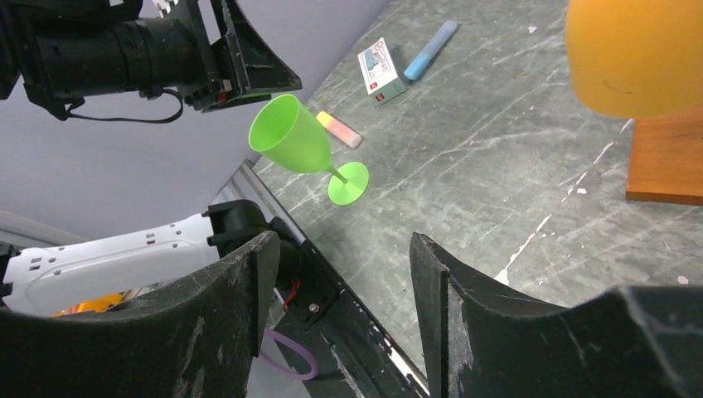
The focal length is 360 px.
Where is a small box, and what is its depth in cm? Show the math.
Location: (384, 83)
Edge pixels: (363, 79), (394, 65)
Size in the image = sqrt((394 - 363)^2 + (79 - 65)^2) = 34 px
Actual size: about 5.4 cm
Distance = focal length * actual size / size in the image = 360 * 5.4 / 34 = 57.2 cm
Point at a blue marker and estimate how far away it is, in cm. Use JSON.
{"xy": [418, 65], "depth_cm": 56.6}
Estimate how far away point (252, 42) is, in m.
0.332
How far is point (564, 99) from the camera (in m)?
0.426
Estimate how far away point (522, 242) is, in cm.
38.1
